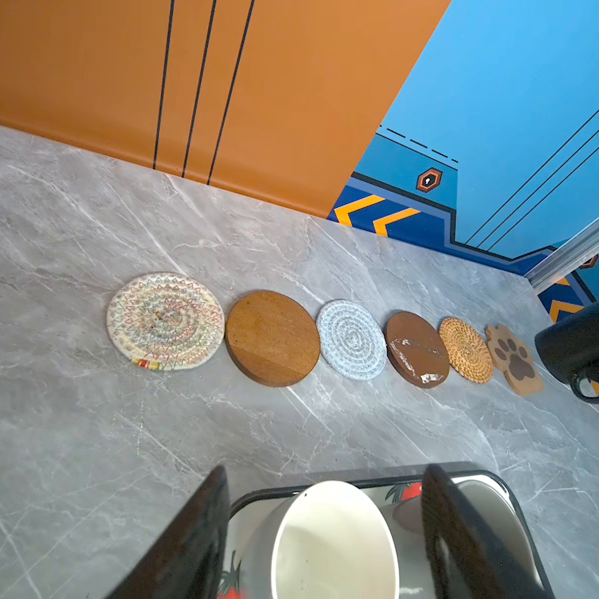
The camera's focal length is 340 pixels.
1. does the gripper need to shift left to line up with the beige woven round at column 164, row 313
Yes.
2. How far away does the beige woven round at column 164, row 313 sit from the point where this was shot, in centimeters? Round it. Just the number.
34
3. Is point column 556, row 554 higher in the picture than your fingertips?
No.
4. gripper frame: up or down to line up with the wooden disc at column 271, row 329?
down
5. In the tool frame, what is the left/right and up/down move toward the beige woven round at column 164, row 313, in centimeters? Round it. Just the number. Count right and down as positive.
[-16, 8]
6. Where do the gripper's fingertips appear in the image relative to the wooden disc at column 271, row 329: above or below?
Below.
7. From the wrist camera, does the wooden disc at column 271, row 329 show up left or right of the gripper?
left
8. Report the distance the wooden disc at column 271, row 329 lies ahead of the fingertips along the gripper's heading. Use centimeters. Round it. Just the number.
26
